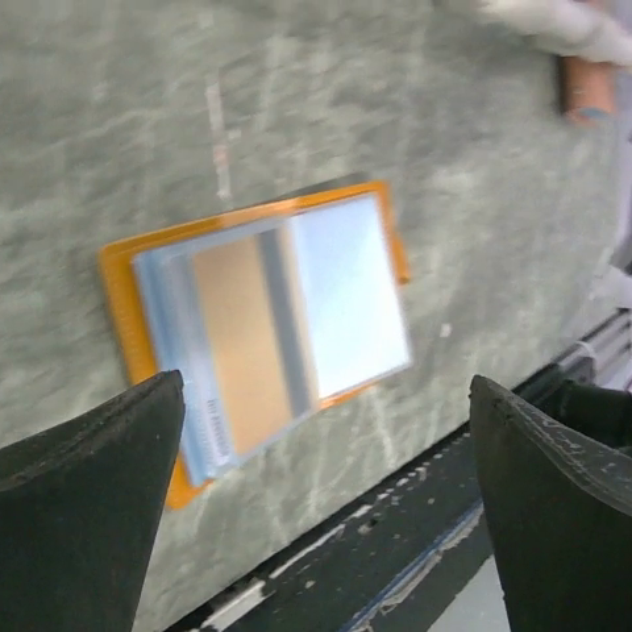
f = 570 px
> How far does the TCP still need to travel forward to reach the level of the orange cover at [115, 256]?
To be level with the orange cover at [115, 256], the gripper must still advance 58 mm.
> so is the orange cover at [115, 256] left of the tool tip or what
yes
